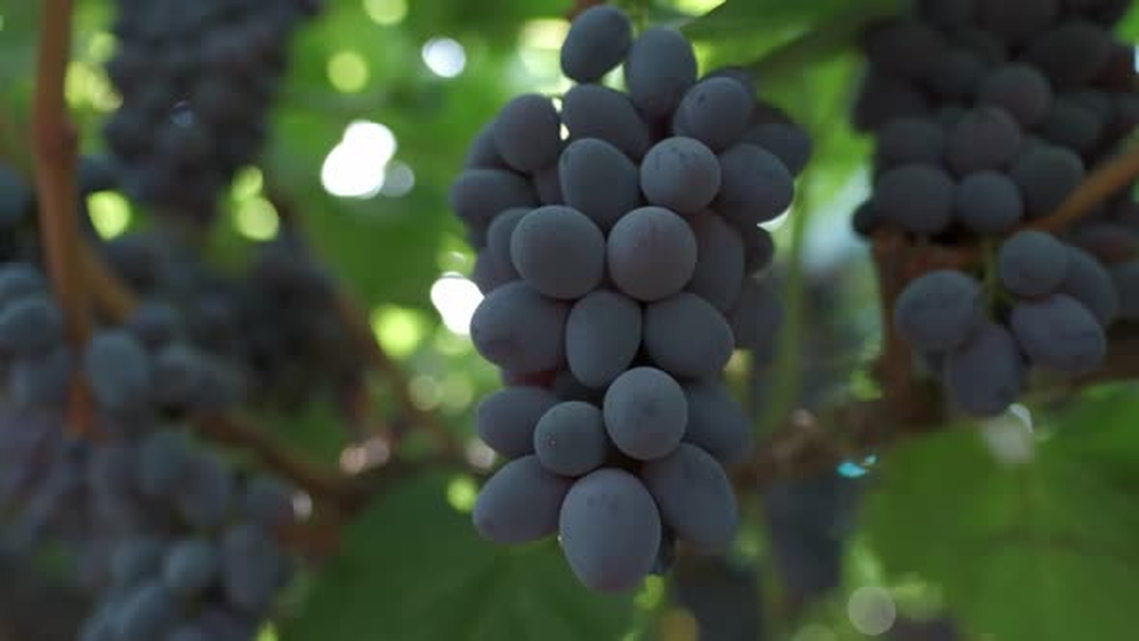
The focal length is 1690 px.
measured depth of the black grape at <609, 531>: 317 millimeters
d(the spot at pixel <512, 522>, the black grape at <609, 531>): 24 millimeters
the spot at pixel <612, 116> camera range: 366 millimeters
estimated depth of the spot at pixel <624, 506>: 320 millimeters
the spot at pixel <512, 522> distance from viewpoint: 332 millimeters
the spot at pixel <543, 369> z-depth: 354 millimeters
